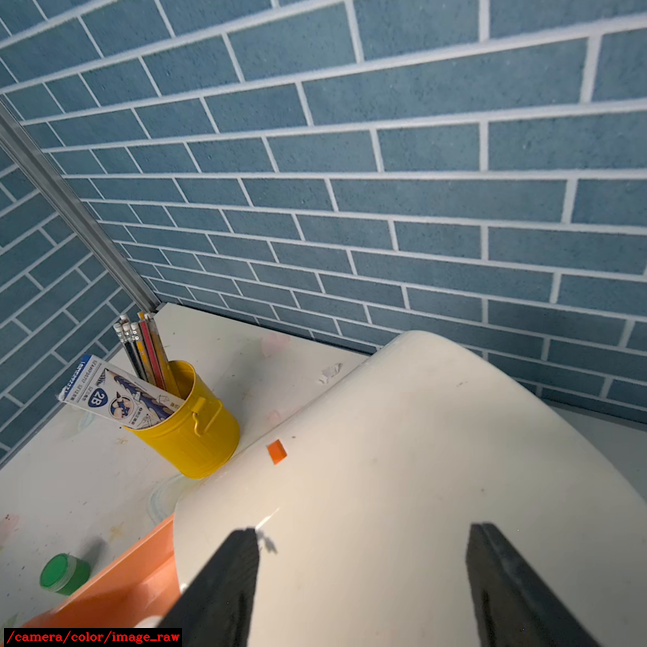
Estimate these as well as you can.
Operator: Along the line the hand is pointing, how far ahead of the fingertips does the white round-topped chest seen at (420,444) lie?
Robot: 6.5 cm
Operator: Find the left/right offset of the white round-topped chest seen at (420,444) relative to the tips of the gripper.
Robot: 2.9 cm right
